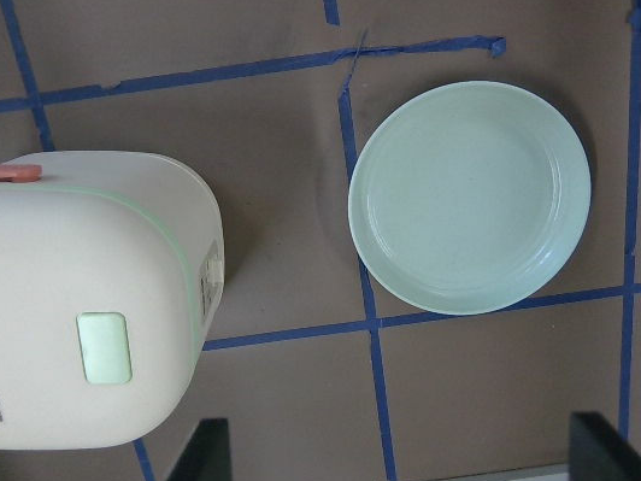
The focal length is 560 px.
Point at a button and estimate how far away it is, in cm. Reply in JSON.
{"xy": [104, 342], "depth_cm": 30.7}
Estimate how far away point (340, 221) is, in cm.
48.4
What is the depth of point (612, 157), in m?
0.473
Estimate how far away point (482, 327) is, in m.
0.520
